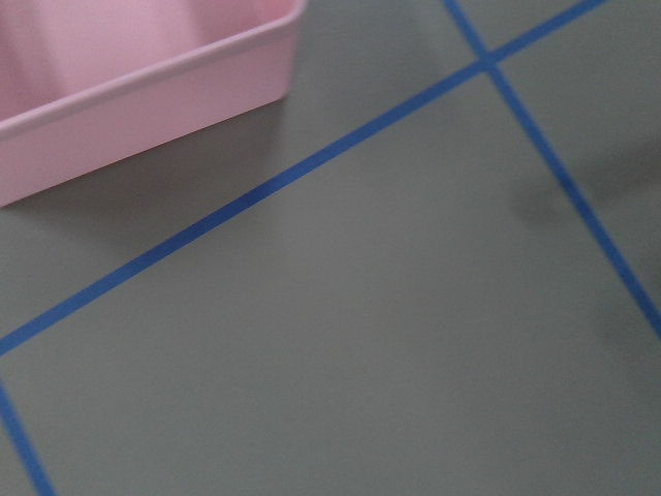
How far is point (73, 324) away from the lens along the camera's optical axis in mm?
320

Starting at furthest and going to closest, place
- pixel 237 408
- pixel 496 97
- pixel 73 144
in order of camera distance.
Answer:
pixel 496 97 → pixel 237 408 → pixel 73 144

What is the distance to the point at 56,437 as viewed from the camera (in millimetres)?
311

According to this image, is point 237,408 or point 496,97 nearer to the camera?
point 237,408

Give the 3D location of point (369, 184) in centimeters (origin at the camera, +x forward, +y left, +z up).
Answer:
(34.0, -2.7, 4.7)

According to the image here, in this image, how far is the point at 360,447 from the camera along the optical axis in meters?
0.318

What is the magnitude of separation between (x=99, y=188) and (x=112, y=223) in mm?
26

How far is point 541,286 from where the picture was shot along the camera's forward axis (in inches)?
13.21

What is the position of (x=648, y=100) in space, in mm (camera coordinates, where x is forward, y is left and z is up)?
(356, -236, 112)

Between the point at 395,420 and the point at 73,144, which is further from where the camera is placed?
the point at 395,420

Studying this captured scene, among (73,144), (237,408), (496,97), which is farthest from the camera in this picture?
(496,97)

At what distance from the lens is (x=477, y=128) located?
348 mm

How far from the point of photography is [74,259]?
1.066 feet

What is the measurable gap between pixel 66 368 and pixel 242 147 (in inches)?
7.44

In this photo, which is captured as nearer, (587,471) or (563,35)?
(587,471)

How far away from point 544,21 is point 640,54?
7.7 cm

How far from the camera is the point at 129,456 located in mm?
312

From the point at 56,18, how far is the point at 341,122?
214 millimetres

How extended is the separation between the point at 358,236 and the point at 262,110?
0.113 meters

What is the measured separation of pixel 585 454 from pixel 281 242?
0.823ft

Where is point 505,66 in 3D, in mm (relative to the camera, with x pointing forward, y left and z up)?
(355, -129, 136)

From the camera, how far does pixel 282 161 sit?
0.339 meters

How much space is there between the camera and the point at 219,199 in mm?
334
